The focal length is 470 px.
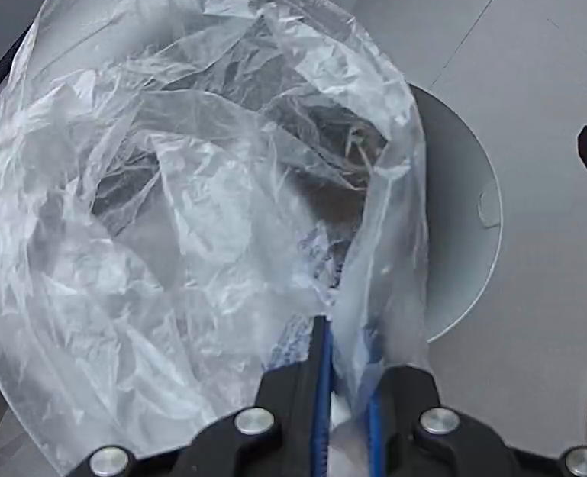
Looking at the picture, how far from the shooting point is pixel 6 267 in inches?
7.01

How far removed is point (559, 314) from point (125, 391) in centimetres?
60.9

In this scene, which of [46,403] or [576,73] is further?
[576,73]

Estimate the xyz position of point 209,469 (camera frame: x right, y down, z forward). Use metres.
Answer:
(-0.015, 0.038, 0.072)

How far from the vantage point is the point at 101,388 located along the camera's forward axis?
0.167 metres

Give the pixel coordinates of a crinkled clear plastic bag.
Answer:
(191, 194)

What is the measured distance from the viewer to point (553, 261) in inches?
23.41

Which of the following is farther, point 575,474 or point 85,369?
point 85,369

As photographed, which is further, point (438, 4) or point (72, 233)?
point (438, 4)

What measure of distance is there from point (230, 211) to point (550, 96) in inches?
25.69

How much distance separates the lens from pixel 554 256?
1.953ft

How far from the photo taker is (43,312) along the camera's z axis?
0.575 feet

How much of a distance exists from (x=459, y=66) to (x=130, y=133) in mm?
564

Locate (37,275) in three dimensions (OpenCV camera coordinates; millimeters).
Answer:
(-108, 16, 177)

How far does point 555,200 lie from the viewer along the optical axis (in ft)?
1.986

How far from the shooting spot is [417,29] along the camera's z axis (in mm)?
617

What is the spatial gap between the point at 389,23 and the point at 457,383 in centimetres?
50.3

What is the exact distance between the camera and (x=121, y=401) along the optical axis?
6.45 inches
